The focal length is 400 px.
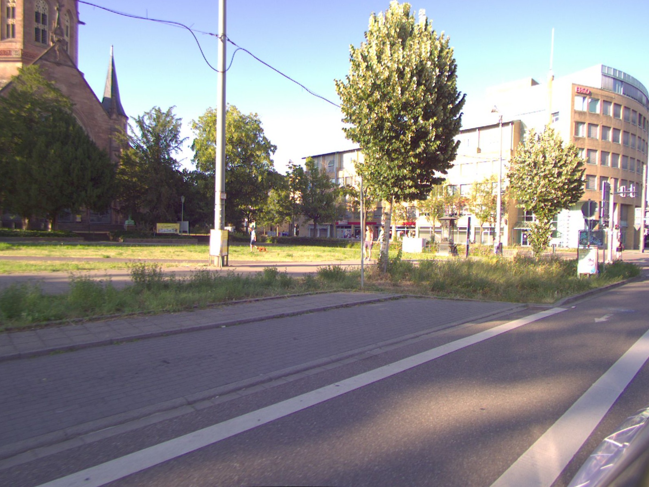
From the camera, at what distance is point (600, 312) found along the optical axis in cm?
900

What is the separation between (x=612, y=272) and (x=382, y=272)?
35.5 ft

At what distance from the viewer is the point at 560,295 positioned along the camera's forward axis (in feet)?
35.5

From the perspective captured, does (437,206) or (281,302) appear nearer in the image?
(281,302)

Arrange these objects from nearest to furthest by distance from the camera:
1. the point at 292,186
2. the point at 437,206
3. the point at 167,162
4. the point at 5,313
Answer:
1. the point at 5,313
2. the point at 167,162
3. the point at 292,186
4. the point at 437,206

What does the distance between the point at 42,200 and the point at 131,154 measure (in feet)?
37.8

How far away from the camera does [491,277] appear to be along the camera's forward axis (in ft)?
40.7

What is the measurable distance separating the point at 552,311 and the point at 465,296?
1.86 metres

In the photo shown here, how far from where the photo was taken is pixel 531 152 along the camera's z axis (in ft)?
72.6

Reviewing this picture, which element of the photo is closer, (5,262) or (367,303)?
(367,303)

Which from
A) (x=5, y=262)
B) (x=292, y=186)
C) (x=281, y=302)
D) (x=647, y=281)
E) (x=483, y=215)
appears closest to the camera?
(x=281, y=302)

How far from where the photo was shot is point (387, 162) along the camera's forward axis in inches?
463

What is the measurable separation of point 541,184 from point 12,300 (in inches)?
883

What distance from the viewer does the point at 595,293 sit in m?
12.4

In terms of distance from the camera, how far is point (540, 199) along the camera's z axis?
21.8m

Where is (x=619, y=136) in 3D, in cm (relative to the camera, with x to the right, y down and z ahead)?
(4302, -1509, 6238)

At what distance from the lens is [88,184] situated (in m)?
33.8

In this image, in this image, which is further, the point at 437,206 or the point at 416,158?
the point at 437,206

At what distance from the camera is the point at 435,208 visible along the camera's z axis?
7130 centimetres

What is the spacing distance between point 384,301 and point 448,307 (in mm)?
1345

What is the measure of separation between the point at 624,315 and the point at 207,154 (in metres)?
37.6

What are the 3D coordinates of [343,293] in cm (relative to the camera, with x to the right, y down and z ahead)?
(43, 113, 947)

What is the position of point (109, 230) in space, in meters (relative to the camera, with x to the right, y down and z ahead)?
(-23.28, -1.30, 41.97)
